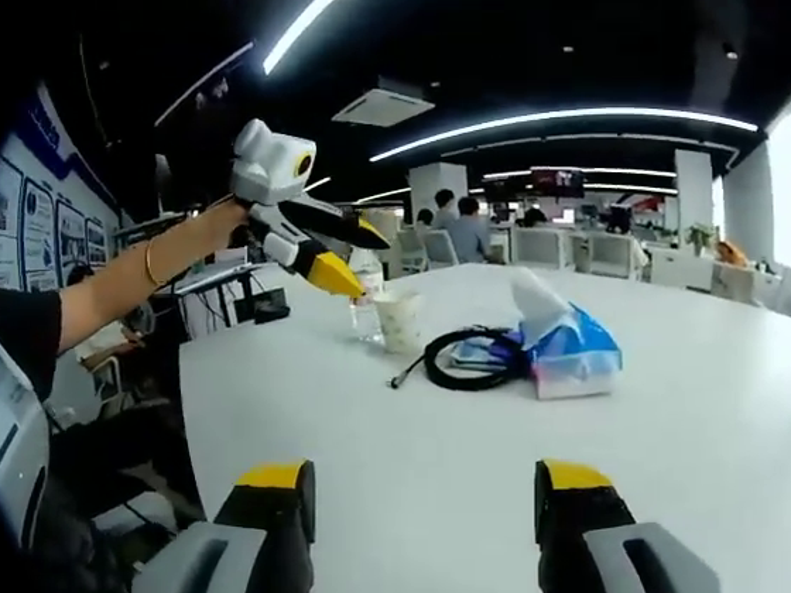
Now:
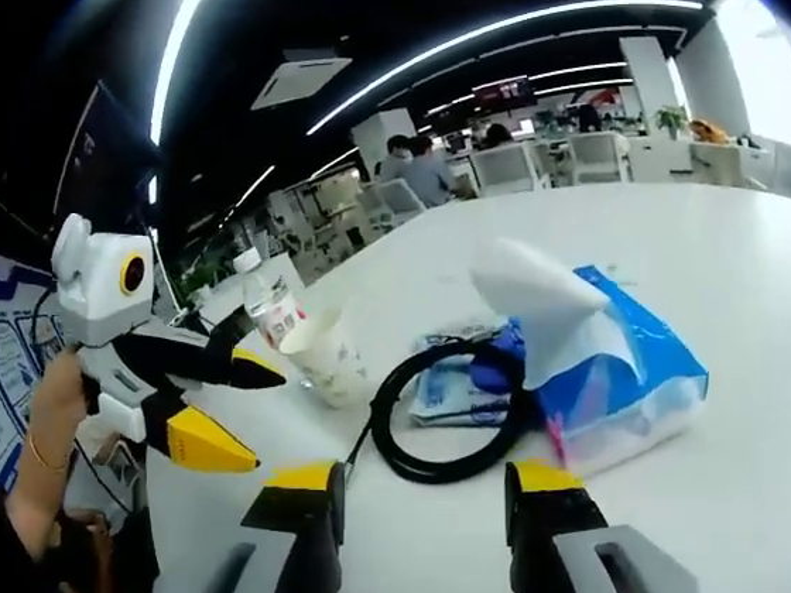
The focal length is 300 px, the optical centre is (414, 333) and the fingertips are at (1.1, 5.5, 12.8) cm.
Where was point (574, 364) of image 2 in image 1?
[550, 331]
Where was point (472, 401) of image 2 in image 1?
[488, 358]
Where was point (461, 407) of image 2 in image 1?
[481, 360]
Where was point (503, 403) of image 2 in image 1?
[506, 362]
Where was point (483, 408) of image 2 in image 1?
[494, 363]
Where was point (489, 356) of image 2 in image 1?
[502, 341]
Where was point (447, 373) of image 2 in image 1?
[474, 345]
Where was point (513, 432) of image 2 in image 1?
[510, 375]
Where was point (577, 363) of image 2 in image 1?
[551, 330]
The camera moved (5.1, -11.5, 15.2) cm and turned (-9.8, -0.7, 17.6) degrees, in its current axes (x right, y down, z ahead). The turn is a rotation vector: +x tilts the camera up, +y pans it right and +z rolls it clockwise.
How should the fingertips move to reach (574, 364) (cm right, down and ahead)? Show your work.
In image 1: (550, 331)
Lens distortion: too large to triangulate
Estimated depth ≈ 14.3 cm
Right of the camera ≈ 8.5 cm
Down from the camera ≈ 1.7 cm
From the fingertips = (right, down, depth) − fingertips = (8.5, 1.7, 14.3) − (1.1, 5.5, 12.8) = (7.4, -3.8, 1.5) cm
Is that point where the fingertips would close? no
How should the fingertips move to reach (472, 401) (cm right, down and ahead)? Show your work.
In image 1: (488, 358)
Lens distortion: small
Without the rotation = (488, 358) rotated by (9.8, 0.7, -17.6) degrees = (489, 283)
Shift in y = 283 − 401 = -118 px
Pixels from centre = 283 − 333 = -50 px
Depth = (focal length × move down − pixels from centre × move ahead) / shift = (300 × (-11.5) − (-50) × 15.2) / (-118) = (-3450 − (-760)) / (-118) = -2690 / (-118) = 22.8 cm
Right of the camera ≈ 4.5 cm
Down from the camera ≈ 5.4 cm
From the fingertips = (right, down, depth) − fingertips = (4.5, 5.4, 22.8) − (1.1, 5.5, 12.8) = (3.4, -0.1, 10.0) cm
Is that point where the fingertips would close? no
